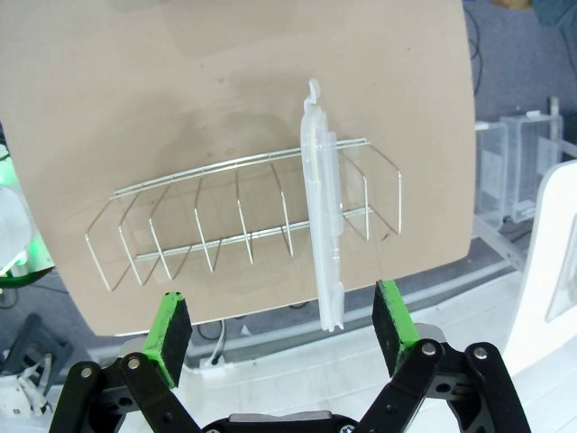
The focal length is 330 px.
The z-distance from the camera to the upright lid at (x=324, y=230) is 0.251 metres.
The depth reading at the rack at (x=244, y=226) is 0.377 metres.
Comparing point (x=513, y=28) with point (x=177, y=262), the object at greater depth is point (x=513, y=28).
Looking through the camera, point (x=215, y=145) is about 0.346 metres away.
